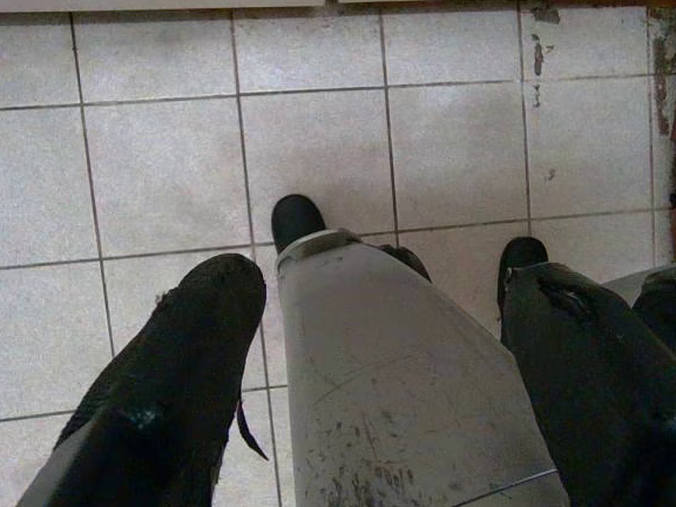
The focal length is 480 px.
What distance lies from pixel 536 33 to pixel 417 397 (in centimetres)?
64.9

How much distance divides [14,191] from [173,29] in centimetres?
28.0

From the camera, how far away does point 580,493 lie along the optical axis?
0.069 metres

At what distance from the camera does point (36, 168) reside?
587 mm

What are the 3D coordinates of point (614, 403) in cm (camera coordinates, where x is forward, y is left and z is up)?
(6.3, -3.8, -2.0)

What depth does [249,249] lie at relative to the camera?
62.4 cm

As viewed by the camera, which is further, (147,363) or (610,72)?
(610,72)

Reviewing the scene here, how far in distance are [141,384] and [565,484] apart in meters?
0.065

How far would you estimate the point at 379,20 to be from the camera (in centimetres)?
60.2

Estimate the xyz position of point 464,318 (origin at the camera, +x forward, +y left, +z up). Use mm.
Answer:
(159, -42, -22)

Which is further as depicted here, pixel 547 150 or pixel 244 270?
pixel 547 150

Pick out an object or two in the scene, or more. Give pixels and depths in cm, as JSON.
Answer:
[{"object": "white tiled floor", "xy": [142, 144], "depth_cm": 59.8}]

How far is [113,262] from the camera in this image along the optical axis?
61.3 cm

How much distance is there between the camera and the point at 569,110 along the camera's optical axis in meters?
0.646

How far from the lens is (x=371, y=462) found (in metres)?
0.104

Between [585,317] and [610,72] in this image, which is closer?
[585,317]

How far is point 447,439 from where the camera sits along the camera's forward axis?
0.103m

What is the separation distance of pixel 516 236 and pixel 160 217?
1.584ft
